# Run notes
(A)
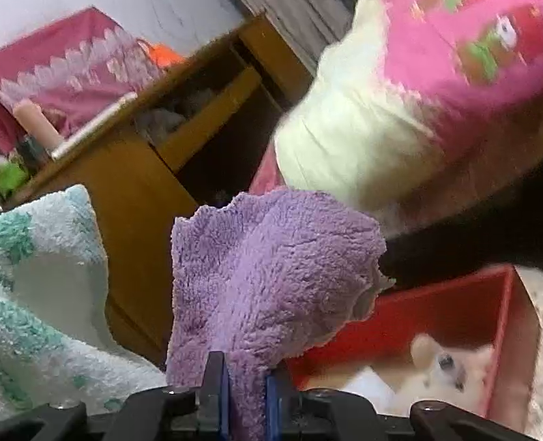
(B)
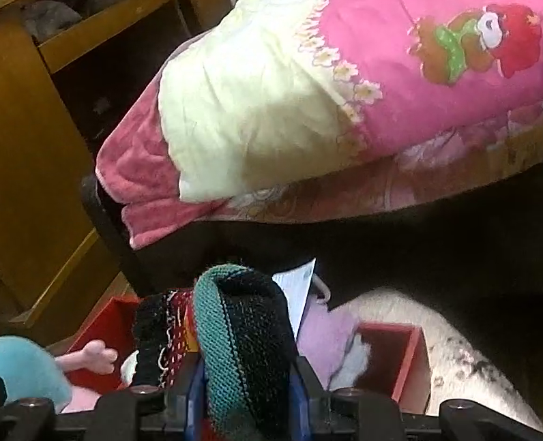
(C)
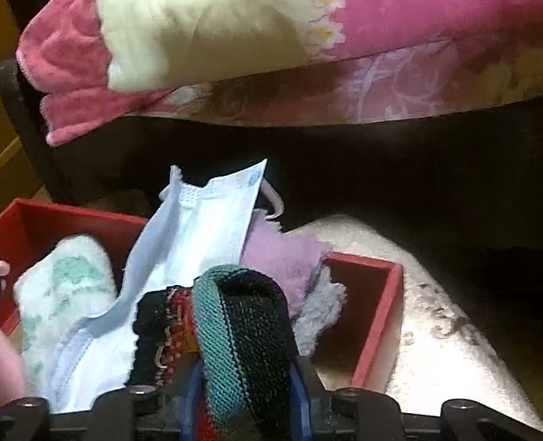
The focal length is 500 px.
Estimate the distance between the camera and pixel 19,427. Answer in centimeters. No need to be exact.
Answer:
7 centimeters.
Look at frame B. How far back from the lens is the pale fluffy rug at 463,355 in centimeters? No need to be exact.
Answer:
35 centimeters.
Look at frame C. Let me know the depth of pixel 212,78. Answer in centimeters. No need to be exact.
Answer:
35 centimeters.
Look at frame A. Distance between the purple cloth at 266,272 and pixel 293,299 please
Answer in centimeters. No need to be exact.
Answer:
1 centimeter.
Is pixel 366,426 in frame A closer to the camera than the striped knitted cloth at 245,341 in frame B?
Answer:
Yes.
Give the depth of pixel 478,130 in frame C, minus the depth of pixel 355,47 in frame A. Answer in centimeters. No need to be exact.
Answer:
-49 centimeters.
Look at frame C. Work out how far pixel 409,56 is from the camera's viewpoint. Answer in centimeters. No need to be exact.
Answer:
33 centimeters.
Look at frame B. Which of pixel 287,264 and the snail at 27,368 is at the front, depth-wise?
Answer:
The snail at 27,368.
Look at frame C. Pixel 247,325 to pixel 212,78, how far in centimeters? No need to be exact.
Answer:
26 centimeters.
